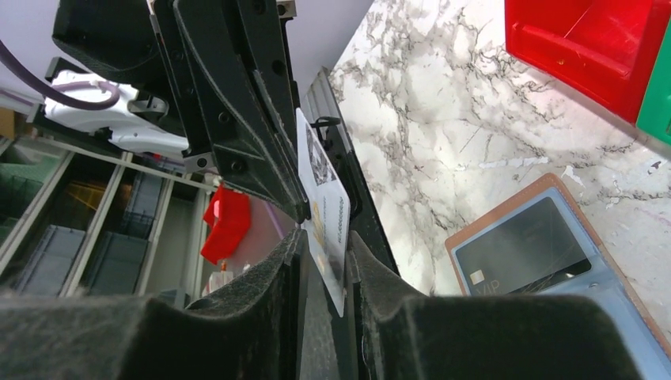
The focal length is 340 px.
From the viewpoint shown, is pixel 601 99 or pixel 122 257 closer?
pixel 601 99

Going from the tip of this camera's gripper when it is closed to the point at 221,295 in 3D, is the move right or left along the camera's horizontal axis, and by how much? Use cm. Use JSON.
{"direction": "left", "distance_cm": 2.1}

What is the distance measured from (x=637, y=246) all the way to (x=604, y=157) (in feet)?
0.195

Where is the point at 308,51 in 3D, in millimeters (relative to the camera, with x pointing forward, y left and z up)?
(675, 56, 276)

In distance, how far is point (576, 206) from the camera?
22.2 cm

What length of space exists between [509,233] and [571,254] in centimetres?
4.4

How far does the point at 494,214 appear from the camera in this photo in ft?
0.872

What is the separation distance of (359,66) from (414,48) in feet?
0.451

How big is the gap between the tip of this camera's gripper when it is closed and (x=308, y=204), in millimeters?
17

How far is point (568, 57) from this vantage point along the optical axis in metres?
0.213

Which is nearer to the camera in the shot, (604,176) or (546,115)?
(604,176)

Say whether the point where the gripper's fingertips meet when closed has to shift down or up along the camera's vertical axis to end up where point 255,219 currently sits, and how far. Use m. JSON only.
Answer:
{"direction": "down", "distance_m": 0.046}

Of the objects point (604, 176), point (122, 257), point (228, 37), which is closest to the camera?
point (228, 37)

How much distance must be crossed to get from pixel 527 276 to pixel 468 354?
236 mm

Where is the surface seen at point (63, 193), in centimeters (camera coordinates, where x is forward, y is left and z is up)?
(220.4, 178.0, -0.9)

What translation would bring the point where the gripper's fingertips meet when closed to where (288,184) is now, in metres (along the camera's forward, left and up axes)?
(0.010, 0.018, 0.022)

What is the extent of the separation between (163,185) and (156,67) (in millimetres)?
2590

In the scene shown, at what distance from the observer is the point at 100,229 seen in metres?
2.168

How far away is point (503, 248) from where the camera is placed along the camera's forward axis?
0.821ft

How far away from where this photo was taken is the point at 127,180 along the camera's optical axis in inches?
95.93

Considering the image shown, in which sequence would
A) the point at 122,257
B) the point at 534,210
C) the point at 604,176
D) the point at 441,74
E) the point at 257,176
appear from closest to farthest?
the point at 257,176, the point at 604,176, the point at 534,210, the point at 441,74, the point at 122,257

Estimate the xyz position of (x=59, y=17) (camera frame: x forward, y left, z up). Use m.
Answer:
(0.206, 0.169, 0.106)

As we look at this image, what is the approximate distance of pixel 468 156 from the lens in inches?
12.37

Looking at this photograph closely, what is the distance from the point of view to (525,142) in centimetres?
26.9

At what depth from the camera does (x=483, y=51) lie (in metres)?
0.334

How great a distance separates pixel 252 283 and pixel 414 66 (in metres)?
0.403

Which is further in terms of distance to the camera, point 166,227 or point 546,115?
point 166,227
